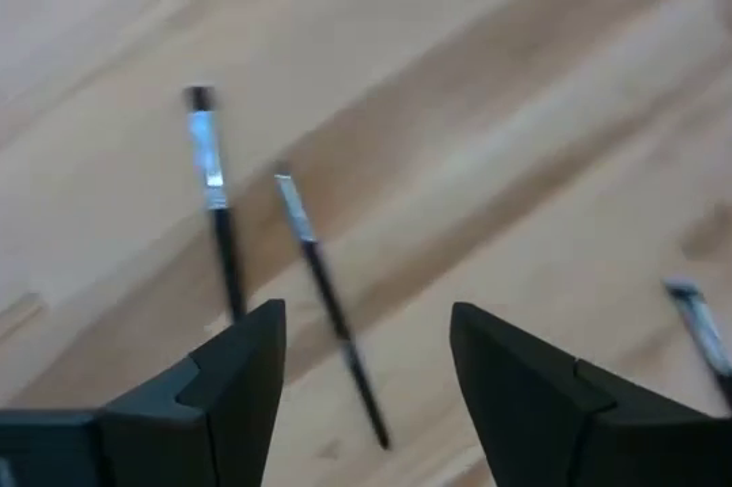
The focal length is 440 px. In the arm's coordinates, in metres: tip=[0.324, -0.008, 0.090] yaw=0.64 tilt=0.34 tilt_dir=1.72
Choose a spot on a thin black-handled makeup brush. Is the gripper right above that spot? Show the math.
Thin black-handled makeup brush: pixel (299, 219)
Spot straight below the gripper: (327, 282)
Offset right in the picture ≈ -0.012 m
Offset up in the picture ≈ 0.029 m
Picture right, in the arm's axes = (cos(yaw), sin(yaw)) = (cos(0.64), sin(0.64)) = (0.802, 0.597)
Picture up, in the arm's axes = (-sin(yaw), cos(yaw)) = (-0.597, 0.802)
Move = offset right × picture right + offset up × picture up = -0.012 × (0.802, 0.597) + 0.029 × (-0.597, 0.802) = (-0.027, 0.016) m
Target = tip + move = (0.324, -0.008) + (-0.027, 0.016) = (0.297, 0.008) m
Length of the move = √((-0.027)² + 0.016²) = 0.031 m
Lined up (within 0.02 m)? 0.031 ≥ 0.02, so no
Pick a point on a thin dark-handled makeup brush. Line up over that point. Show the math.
Thin dark-handled makeup brush: pixel (685, 293)
Spot straight below the gripper: (327, 282)
Offset right in the picture ≈ 0.180 m
Offset up in the picture ≈ -0.009 m
Picture right, in the arm's axes = (cos(yaw), sin(yaw)) = (cos(0.64), sin(0.64)) = (0.802, 0.597)
Picture up, in the arm's axes = (-sin(yaw), cos(yaw)) = (-0.597, 0.802)
Move = offset right × picture right + offset up × picture up = 0.180 × (0.802, 0.597) + (-0.009) × (-0.597, 0.802) = (0.150, 0.100) m
Target = tip + move = (0.324, -0.008) + (0.150, 0.100) = (0.474, 0.092) m
Length of the move = √(0.150² + 0.100²) = 0.180 m
Lined up before the move (within 0.02 m)? 0.180 ≥ 0.02, so no
